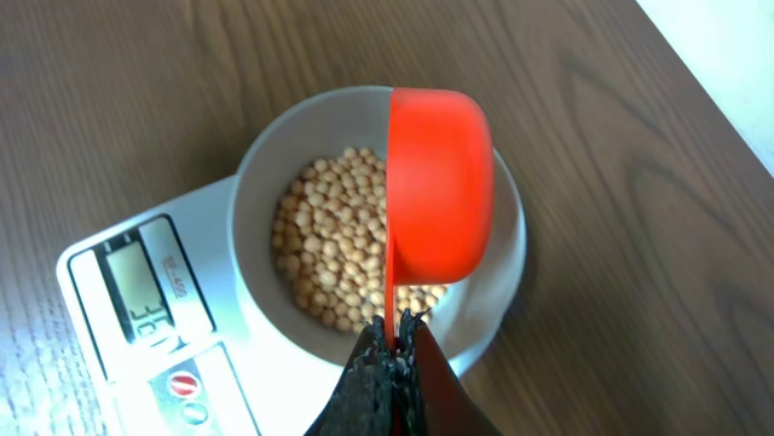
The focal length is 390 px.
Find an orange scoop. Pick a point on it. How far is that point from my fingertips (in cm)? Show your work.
Where the fingertips would meet: at (382, 360), depth ≈ 9.5 cm
Orange scoop: at (439, 143), depth ≈ 9.7 cm
Ahead = object depth - fingertip depth = 9.7 - 9.5 = 0.2 cm
Right of the fingertips ≈ 1.4 cm
Down from the fingertips ≈ -5.3 cm
Straight-line distance = √(ahead² + right² + down²) = √(0.2² + 1.4² + (-5.3)²) = 5.5 cm
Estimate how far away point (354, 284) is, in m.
0.181
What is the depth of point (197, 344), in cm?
19.0
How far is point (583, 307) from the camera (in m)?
0.248
